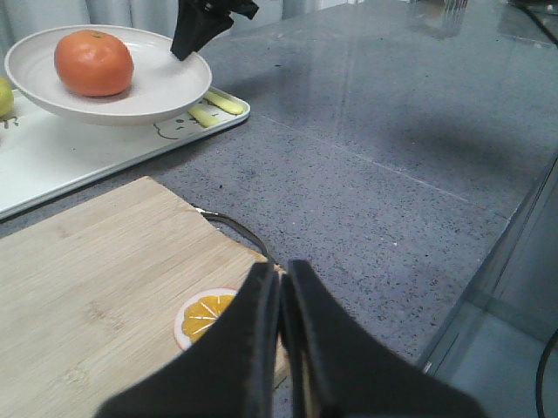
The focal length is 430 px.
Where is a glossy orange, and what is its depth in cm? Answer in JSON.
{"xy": [93, 64], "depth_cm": 41.6}
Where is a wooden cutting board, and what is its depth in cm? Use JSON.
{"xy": [98, 278], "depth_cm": 31.9}
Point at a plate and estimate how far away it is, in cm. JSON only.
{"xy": [167, 84], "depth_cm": 50.0}
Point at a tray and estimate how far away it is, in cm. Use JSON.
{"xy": [53, 154], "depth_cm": 47.7}
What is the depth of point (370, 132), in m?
0.556
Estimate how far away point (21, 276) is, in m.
0.316
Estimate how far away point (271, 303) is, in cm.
10.2
